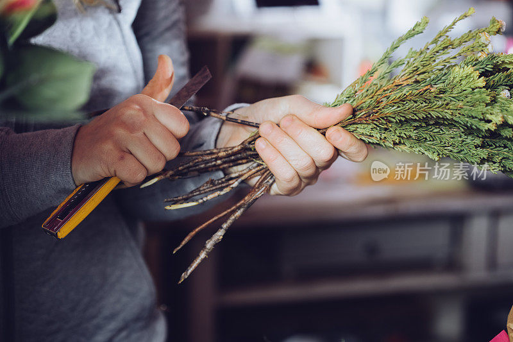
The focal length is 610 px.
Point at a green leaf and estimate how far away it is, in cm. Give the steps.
Location: (49, 79)
Edge pixels: (8, 68), (90, 88)
Size in pixels = √((90 - 8)² + (88 - 68)²) = 84 px
Actual size ≈ 6.0 cm
Distance from the camera = focal length × actual size / size in pixels = 610 × 6.0 / 84 = 43.6 cm
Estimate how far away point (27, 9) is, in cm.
44.3
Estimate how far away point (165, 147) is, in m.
0.569
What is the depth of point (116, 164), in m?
0.557
